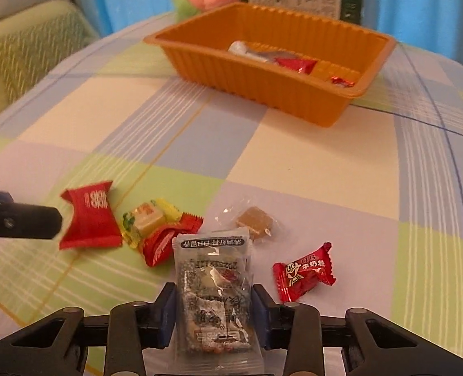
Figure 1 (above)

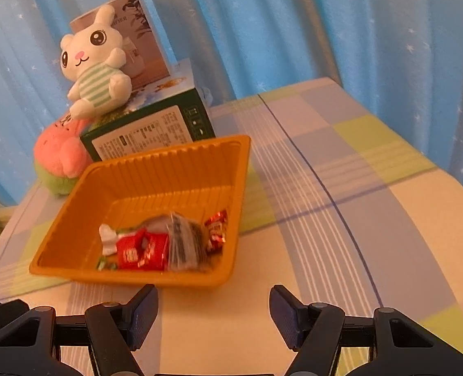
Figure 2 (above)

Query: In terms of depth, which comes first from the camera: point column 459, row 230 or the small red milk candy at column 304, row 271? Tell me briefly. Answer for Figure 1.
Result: The small red milk candy at column 304, row 271 is the nearer one.
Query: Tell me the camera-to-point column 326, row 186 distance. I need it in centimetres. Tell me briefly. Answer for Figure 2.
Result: It's 38.0 centimeters away.
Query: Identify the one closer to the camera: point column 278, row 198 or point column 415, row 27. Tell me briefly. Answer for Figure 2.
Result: Point column 278, row 198 sits closer.
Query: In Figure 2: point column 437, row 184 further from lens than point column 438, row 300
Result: Yes.
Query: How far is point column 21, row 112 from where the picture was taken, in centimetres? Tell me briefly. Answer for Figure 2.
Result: The camera is 88.7 centimeters from point column 21, row 112.
